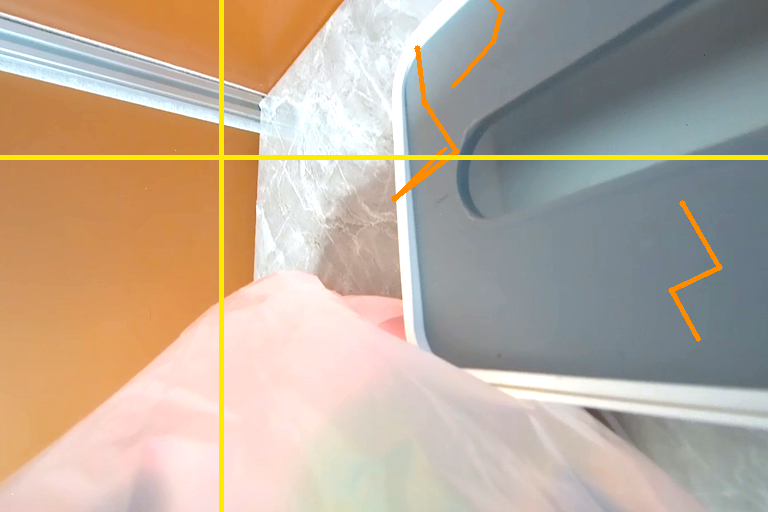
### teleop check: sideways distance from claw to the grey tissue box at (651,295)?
6 cm to the right

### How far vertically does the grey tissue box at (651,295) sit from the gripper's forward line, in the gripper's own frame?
5 cm up

